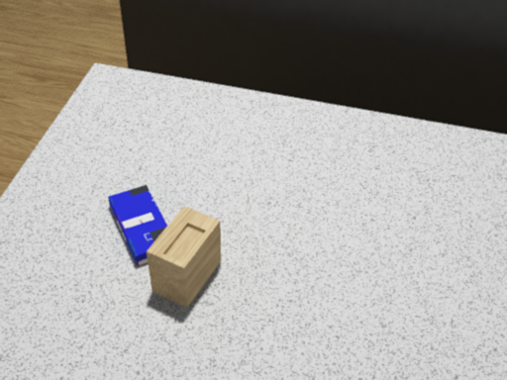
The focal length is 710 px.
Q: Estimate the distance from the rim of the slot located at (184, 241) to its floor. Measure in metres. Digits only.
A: 0.005
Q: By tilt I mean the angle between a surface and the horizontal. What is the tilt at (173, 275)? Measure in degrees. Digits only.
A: 90
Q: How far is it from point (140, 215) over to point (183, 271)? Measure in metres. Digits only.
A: 0.148
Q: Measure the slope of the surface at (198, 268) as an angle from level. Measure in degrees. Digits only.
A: 90
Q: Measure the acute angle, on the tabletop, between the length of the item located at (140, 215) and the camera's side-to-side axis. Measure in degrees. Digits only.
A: 64
